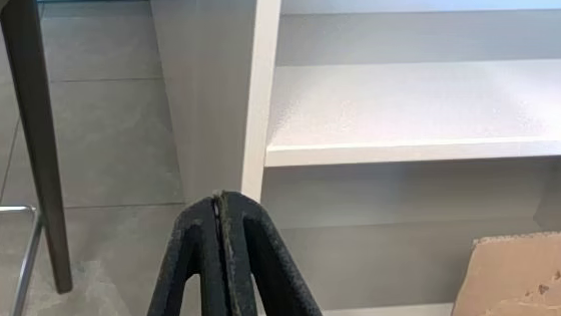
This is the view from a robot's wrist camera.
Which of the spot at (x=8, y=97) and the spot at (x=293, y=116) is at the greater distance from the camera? The spot at (x=8, y=97) is more distant.
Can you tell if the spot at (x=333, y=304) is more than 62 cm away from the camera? yes
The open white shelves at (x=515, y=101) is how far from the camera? Estimated at 69.2 cm.
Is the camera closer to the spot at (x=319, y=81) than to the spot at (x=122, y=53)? yes
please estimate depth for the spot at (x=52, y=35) About 198.3 cm from the camera.
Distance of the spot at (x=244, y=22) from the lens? The spot at (x=244, y=22) sits about 55.7 cm away.
